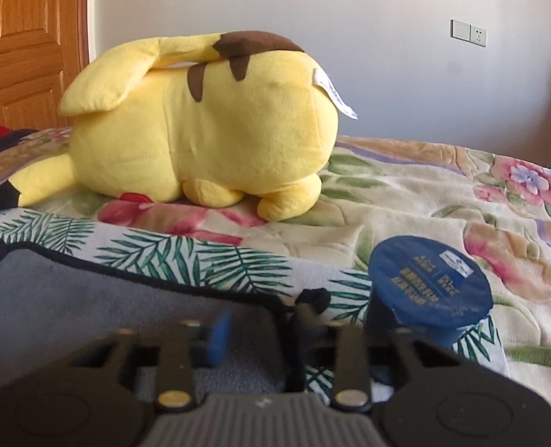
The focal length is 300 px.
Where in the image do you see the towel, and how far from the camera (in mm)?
(79, 291), 190 mm

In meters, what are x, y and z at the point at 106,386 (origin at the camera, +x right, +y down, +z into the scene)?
(-0.038, 0.036, 0.052)

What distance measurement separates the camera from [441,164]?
19.47 inches

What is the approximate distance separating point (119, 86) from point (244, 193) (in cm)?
21.4

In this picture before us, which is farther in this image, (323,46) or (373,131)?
(373,131)

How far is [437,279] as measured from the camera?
131 mm

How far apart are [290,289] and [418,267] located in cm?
10.1

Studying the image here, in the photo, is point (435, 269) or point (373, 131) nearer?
point (435, 269)

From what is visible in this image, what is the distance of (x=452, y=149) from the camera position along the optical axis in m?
0.525

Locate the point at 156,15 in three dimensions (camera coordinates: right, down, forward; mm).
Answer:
(-581, -1064, 1170)

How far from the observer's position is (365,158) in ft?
1.647

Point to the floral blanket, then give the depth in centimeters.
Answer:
[466,200], 39.9 centimeters

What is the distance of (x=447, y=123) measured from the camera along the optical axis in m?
1.122

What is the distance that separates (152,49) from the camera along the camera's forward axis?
319 millimetres

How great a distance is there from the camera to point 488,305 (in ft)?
0.373

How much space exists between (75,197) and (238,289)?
0.308m

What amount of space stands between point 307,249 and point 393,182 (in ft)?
0.758

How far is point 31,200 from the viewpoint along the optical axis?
325 mm

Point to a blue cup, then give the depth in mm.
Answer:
(430, 291), 125 mm

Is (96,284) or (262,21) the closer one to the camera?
(96,284)
